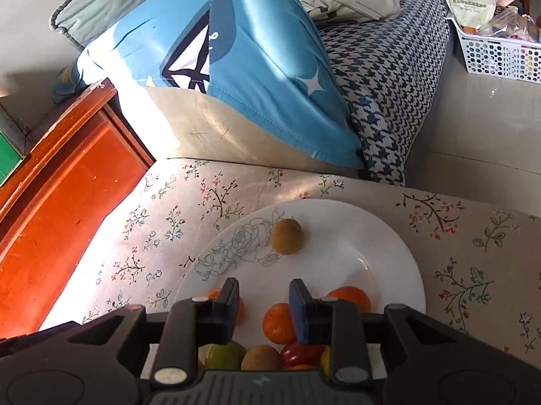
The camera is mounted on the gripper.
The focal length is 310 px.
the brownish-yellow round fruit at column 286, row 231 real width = 2.7 centimeters.
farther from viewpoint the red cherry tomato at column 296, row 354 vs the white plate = The white plate.
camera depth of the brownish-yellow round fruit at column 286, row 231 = 25.0 centimeters.
